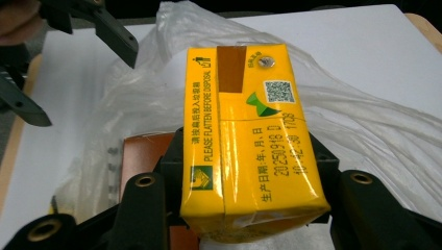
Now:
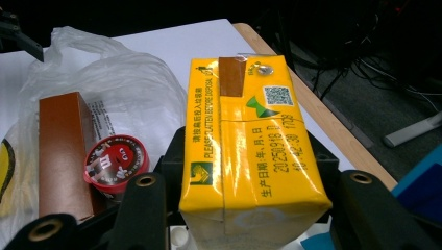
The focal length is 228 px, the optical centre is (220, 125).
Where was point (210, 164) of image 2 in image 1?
moved
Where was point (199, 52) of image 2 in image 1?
[357, 59]
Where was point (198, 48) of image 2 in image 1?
[354, 51]
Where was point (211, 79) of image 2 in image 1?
moved
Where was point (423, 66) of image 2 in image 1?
out of view
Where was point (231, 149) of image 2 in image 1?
moved
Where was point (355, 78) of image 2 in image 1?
out of view
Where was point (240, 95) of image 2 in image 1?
moved
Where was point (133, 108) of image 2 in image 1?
hidden
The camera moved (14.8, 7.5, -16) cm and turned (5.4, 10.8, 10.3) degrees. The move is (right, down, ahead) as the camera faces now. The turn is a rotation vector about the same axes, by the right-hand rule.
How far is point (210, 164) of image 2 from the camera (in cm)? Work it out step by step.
Match in image 1: it moved, so can't triangulate
Depth ≈ 7.0 cm
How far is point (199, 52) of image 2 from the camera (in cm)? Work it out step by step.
Match in image 1: (357, 59)
Lens distortion: small
Without the rotation = (357, 59) rotated by (-5.4, -10.8, -10.3) degrees = (291, 69)
Disparity in x = 291 − 199 = 92 px
Pixels from centre = 291 − 220 = 71 px
Depth = (focal length × move right − pixels from centre × move ahead) ÷ disparity = (228 × 14.8 − 71 × (-16)) ÷ 92 = (3374.4 − (-1136)) ÷ 92 = 4510.4 ÷ 92 = 49.0 cm
